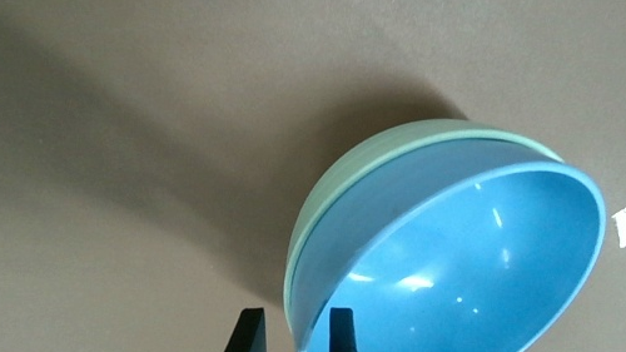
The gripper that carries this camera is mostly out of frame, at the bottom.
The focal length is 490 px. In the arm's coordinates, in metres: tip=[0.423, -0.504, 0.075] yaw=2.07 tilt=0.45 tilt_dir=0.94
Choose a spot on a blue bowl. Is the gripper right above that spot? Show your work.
Blue bowl: at (456, 251)
Going straight down, the gripper lands at: (297, 336)
Offset right in the picture: about 0.092 m
Offset up in the picture: about -0.031 m, after correcting for the viewing angle (in raw pixels, the point is above the landing spot)
Picture right, in the arm's axes = (cos(yaw), sin(yaw)) = (cos(2.07), sin(2.07)) = (-0.479, 0.878)
Picture up, in the arm's axes = (-sin(yaw), cos(yaw)) = (-0.878, -0.479)
Move = offset right * picture right + offset up * picture up = 0.092 * (-0.479, 0.878) + (-0.031) * (-0.878, -0.479) = (-0.017, 0.096) m
Goal = tip + move = (0.423, -0.504) + (-0.017, 0.096) = (0.406, -0.408) m
Distance to move = sqrt((-0.017)^2 + 0.096^2) = 0.097 m
Lined up (within 0.02 m)? 0.097 >= 0.02, so no
